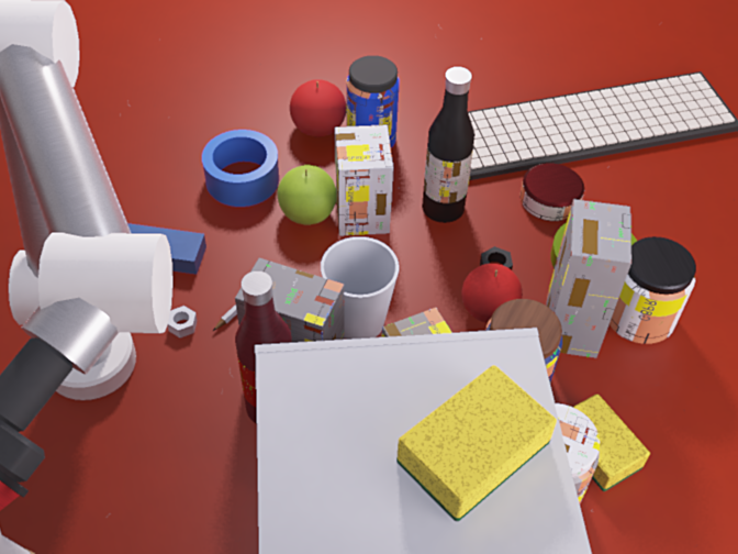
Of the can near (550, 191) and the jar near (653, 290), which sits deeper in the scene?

the can

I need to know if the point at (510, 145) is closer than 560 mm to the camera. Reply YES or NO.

NO

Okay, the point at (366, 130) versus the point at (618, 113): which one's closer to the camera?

the point at (366, 130)

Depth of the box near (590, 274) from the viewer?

1044 mm

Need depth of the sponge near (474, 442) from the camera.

722 mm

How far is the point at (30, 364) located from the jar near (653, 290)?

701 mm

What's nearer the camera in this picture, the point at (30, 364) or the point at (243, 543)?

the point at (30, 364)

